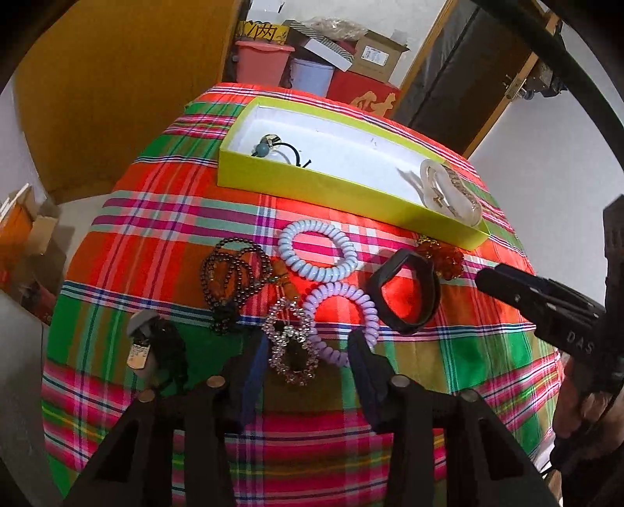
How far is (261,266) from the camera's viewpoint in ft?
0.49

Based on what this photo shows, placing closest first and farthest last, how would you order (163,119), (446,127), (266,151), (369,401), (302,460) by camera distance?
(369,401) < (302,460) < (266,151) < (163,119) < (446,127)

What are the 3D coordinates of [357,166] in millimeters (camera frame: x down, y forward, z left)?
(-117, 243, -53)

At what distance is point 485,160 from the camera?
4.671 feet

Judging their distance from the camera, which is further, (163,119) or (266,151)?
(163,119)

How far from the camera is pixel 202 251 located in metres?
0.14

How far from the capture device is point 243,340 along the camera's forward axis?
124 mm

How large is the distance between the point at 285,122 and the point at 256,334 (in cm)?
26.0

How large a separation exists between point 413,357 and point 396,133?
382 millimetres

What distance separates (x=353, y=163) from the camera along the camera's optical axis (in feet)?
0.80

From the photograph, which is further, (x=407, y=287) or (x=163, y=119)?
(x=163, y=119)

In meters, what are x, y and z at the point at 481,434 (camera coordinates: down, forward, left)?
(0.052, 0.048, -0.055)

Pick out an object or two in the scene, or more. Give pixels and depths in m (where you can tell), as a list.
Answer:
- dark cord (146, 346)
- red-gold bead ornament (442, 257): 0.182 m
- black hair tie (290, 150)
- lilac coil tie (343, 312)
- yellow-green box (312, 185): 0.171 m
- black band (405, 296)

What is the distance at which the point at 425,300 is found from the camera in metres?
0.17

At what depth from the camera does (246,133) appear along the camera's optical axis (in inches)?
8.61

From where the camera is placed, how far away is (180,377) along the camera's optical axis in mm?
98

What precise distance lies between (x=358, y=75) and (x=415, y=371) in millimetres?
1193

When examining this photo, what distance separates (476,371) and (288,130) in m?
0.32
